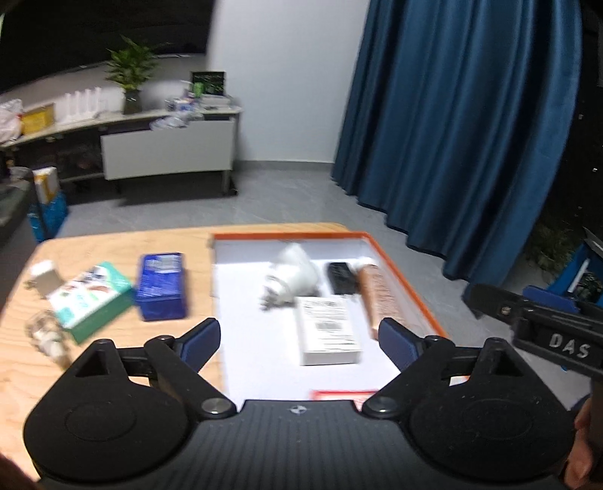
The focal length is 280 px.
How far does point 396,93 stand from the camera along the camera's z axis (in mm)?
1220

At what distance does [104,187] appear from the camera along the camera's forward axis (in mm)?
1356

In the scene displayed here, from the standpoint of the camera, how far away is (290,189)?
5.425 feet

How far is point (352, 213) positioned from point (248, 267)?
1213mm

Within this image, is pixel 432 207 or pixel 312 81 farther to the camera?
pixel 312 81

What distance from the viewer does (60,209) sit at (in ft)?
3.226

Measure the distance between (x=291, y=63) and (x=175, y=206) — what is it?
1094 millimetres

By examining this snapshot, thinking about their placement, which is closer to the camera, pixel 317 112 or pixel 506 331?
pixel 506 331

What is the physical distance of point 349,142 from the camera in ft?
5.433

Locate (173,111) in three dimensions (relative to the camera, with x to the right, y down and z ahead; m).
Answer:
(-0.604, -0.701, 1.120)

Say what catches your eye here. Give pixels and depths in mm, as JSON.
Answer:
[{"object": "tray", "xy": [264, 352], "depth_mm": 284}, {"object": "wooden table", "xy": [114, 242], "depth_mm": 392}]

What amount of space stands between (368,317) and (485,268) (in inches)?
33.96

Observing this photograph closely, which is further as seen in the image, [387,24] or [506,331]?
[387,24]

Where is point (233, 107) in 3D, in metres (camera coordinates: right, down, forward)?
(-0.349, -0.791, 1.307)

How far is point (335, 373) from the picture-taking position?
27.2cm

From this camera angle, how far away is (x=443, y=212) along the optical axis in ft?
3.844

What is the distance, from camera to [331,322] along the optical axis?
295 mm

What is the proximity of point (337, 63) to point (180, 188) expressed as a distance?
1.254 meters
